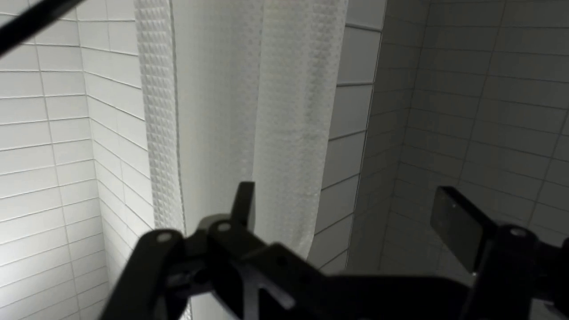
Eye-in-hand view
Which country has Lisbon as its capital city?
Lisbon is the capital of Portugal.

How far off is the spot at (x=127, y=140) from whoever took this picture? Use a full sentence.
The distance between the lens and the spot at (x=127, y=140) is 901 mm.

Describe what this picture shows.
A pale, textured curtain hangs in front of white tiled walls, with dark gripper parts in the foreground.

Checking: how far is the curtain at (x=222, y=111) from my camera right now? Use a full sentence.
Measured from the camera, the curtain at (x=222, y=111) is 297 mm away.

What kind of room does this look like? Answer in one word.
Bathroom

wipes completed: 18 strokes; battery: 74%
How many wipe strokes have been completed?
18 wipe strokes have been completed.

